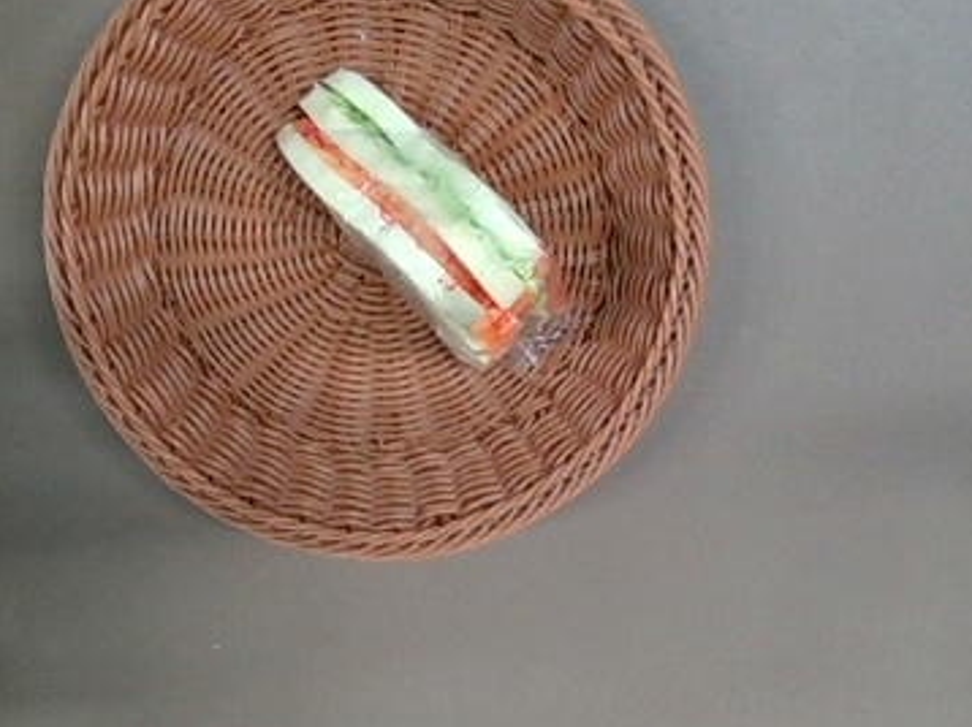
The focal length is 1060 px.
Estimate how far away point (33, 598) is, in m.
0.579
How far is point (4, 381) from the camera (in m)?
0.543
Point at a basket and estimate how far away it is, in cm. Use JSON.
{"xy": [243, 348], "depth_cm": 52.3}
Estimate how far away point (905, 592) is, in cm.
56.9
